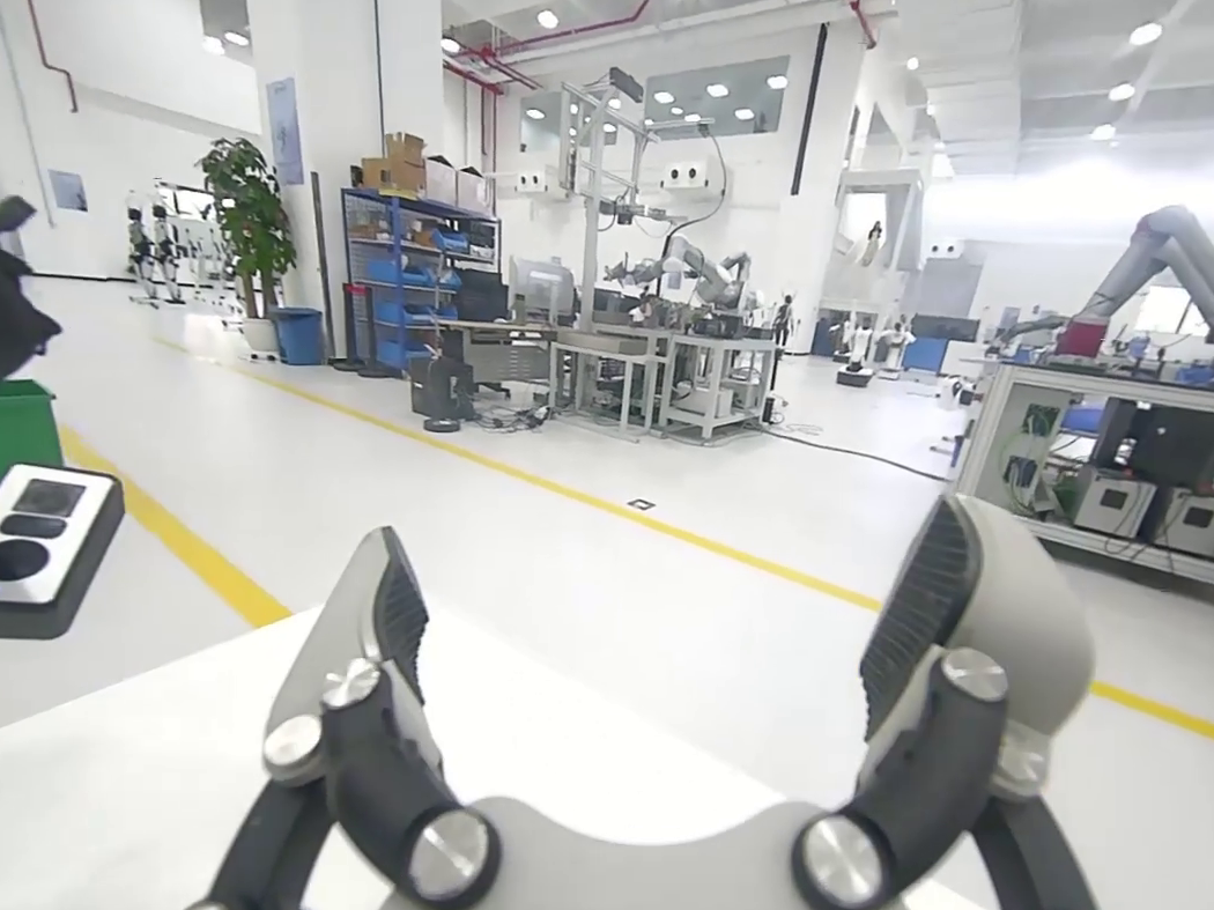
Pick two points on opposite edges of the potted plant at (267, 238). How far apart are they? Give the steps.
Physical size ≈ 52.7 cm
Edge pixels: (230, 249), (290, 232)
Apparent size = √((290 − 230)² + (249 − 232)²) = 62 px
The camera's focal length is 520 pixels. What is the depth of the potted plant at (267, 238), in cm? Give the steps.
Distance from the camera = focal length × physical size / apparent size = 520 × 52.7 / 62 = 442.0 cm
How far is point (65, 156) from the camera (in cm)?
507.5
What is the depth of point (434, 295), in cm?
461.9
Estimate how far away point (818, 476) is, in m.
3.595
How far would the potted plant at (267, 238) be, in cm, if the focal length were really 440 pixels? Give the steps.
Distance from the camera = focal length × physical size / apparent size = 440 × 52.7 / 62 = 374.0 cm
